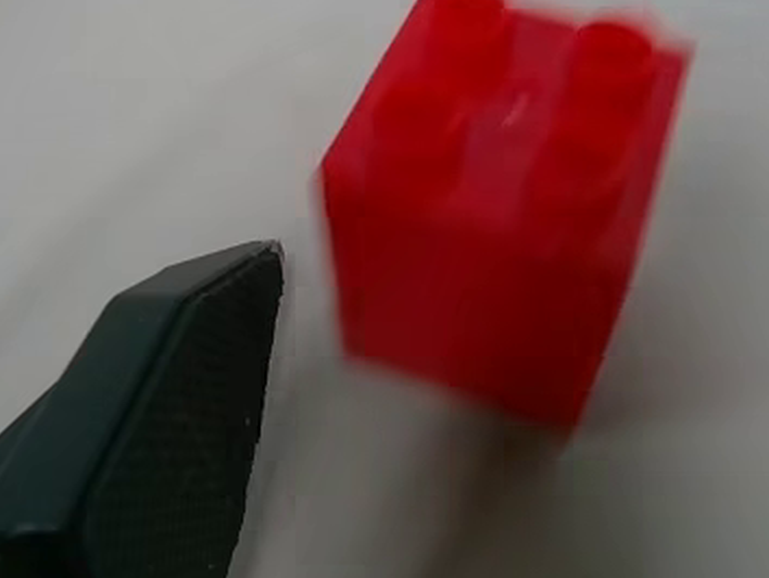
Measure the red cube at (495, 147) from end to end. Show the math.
True span ~ 4.6 cm
Opposite edges: (433, 380), (534, 6)
Span in the image = sqrt((534 - 433)**2 + (380 - 6)**2) = 387 px
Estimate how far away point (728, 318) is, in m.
0.111
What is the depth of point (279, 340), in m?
0.108
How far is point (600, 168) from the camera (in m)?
0.081
